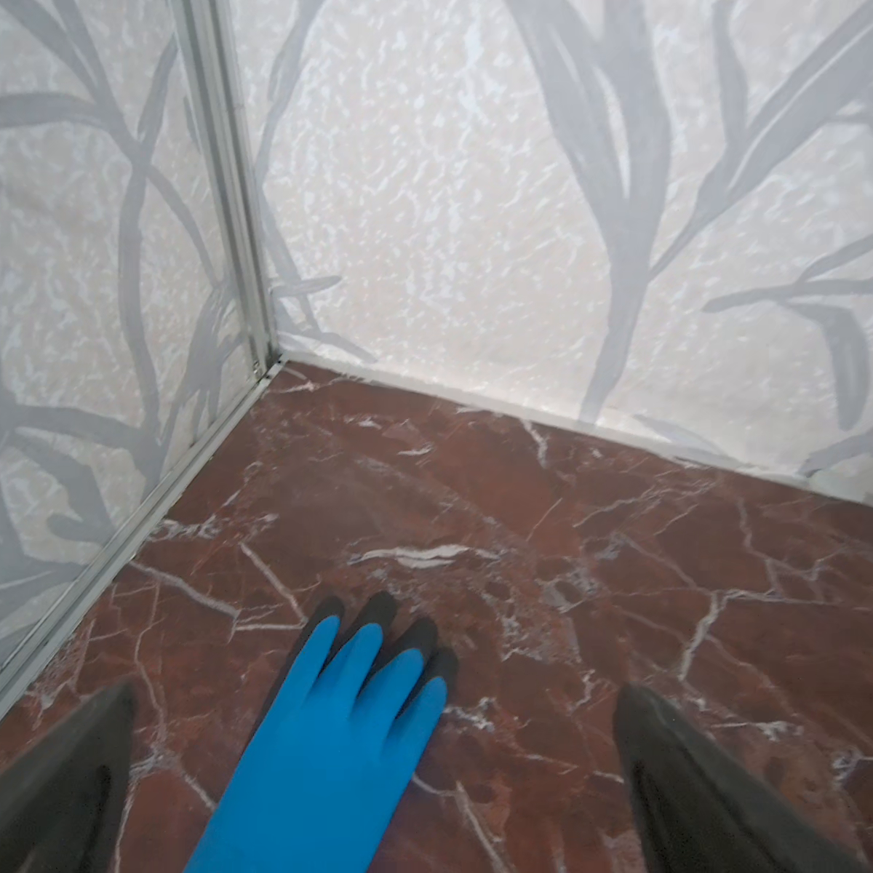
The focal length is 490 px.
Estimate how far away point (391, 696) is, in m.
0.30
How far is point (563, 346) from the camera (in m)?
0.49
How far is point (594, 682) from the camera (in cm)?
33.2
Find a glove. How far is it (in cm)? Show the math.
Position in the image: (351, 711)
Endpoints: (259, 719), (404, 789)
Size in the image = √((404 - 259)² + (789 - 719)²) = 161 px
True size ≈ 9.2 cm
Depth = focal length · true size / size in the image = 490 · 9.2 / 161 = 28.0 cm
